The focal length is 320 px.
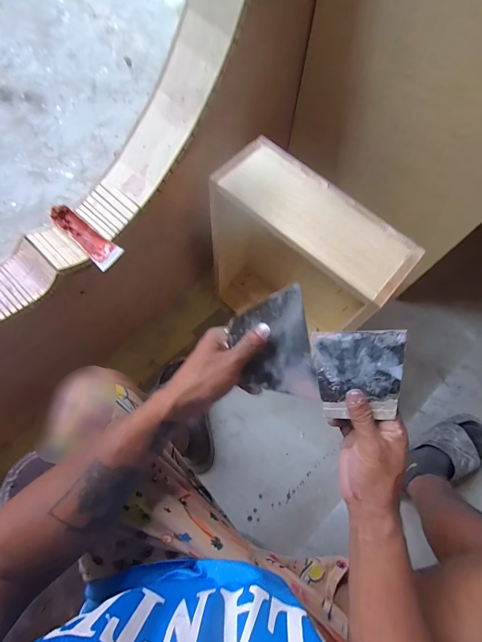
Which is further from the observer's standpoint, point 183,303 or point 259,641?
point 183,303

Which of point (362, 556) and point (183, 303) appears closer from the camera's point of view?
point (362, 556)

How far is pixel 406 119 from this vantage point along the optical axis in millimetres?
616

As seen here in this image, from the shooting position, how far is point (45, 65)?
1.352m

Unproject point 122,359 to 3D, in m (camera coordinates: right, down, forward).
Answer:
(-0.323, 0.107, 0.876)

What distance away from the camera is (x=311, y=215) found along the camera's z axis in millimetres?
536

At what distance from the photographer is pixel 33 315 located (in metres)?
0.586

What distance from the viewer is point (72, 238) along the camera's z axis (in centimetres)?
60.7

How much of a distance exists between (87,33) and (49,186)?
2.722 feet

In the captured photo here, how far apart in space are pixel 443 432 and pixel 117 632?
79.4 centimetres

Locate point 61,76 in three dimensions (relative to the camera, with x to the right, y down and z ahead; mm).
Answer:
(-706, -963, 1312)

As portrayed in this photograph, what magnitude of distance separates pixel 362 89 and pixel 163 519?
81.3 centimetres

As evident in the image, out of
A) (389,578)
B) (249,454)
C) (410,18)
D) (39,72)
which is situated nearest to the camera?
(389,578)

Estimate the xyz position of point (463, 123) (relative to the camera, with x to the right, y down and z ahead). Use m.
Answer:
(0.377, -0.332, 0.544)

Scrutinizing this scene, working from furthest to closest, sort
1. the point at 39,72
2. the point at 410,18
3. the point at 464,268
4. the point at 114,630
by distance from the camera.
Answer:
the point at 39,72 → the point at 464,268 → the point at 410,18 → the point at 114,630

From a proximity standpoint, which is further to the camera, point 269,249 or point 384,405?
point 269,249

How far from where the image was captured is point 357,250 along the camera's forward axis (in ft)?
1.668

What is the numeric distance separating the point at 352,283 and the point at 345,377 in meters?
0.195

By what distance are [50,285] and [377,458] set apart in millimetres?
577

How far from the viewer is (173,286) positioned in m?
0.871

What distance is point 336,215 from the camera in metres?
0.534

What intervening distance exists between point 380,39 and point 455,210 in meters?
0.332

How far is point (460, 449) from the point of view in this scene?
0.726 meters
